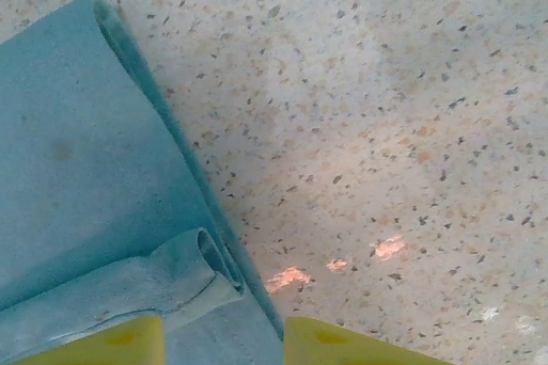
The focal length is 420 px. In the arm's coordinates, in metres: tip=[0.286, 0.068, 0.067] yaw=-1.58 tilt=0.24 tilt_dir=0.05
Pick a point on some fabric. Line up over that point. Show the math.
Fabric: pixel (43, 189)
Spot straight below the gripper: (224, 280)
Gap right in the picture: about -0.063 m
Gap up in the picture: about 0.021 m
Picture right, in the arm's axes = (cos(yaw), sin(yaw)) = (cos(-1.58), sin(-1.58)) = (-0.009, -1.000)
Picture up, in the arm's axes = (-sin(yaw), cos(yaw)) = (1.000, -0.009)
Move = gap right * picture right + gap up * picture up = -0.063 * (-0.009, -1.000) + 0.021 * (1.000, -0.009) = (0.022, 0.063) m
Target = tip + move = (0.286, 0.068) + (0.022, 0.063) = (0.308, 0.131) m
Length of the move = sqrt(0.022^2 + 0.063^2) = 0.067 m
Lined up already (within 0.02 m)? 0.067 >= 0.02, so no
